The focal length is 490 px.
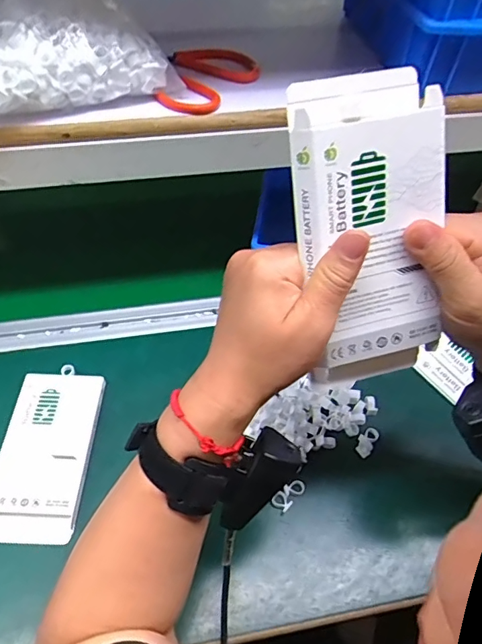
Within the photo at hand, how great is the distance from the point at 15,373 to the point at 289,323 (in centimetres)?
35.7

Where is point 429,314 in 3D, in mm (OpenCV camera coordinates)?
(113, -5, 295)

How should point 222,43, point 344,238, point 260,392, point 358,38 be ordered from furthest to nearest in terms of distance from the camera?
1. point 222,43
2. point 358,38
3. point 260,392
4. point 344,238

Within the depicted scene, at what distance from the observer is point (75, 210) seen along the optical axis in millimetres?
709

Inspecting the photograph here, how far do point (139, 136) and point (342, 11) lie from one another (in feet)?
0.89

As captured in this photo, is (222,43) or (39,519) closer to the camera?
(39,519)

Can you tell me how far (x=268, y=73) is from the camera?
648 mm

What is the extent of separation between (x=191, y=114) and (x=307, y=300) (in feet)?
0.74

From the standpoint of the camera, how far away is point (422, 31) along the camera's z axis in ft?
1.26

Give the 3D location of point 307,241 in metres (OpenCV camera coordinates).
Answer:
(0.036, -0.043, 0.263)

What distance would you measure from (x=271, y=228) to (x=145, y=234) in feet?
0.86

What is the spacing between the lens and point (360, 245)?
0.806 ft

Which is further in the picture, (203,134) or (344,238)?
(203,134)

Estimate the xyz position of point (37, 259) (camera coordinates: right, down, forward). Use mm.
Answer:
(-325, -99, 789)

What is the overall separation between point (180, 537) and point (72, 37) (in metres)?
0.35

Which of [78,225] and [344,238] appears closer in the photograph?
[344,238]

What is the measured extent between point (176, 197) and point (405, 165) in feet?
1.40

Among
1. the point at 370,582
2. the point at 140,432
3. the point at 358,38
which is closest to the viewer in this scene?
the point at 140,432

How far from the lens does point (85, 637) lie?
0.960 feet

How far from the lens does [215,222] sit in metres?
0.66

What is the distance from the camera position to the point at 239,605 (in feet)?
1.30

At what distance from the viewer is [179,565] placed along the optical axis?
1.003 feet

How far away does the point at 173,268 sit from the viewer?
75.4 centimetres
